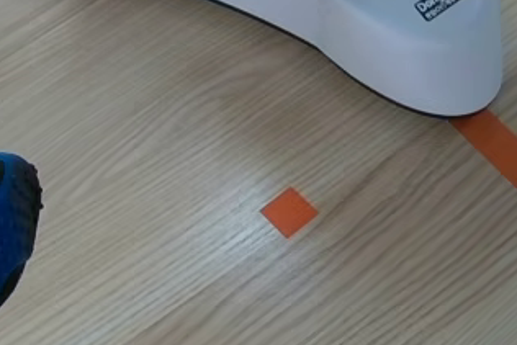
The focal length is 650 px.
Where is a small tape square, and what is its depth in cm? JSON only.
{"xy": [287, 211], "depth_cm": 30.1}
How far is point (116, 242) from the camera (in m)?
0.30
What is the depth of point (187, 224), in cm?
30.3
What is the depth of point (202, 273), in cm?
29.3
